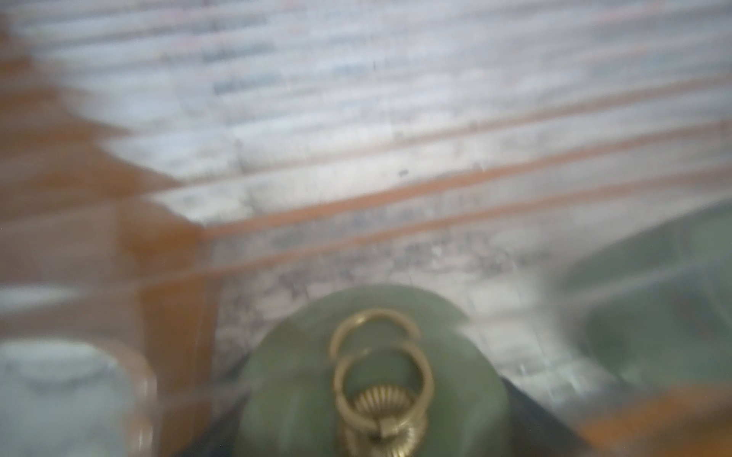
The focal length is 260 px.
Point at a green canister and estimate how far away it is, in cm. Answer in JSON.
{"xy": [367, 375], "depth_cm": 6.6}
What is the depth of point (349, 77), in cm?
28.0
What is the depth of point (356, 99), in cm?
26.5
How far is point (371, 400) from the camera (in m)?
0.06
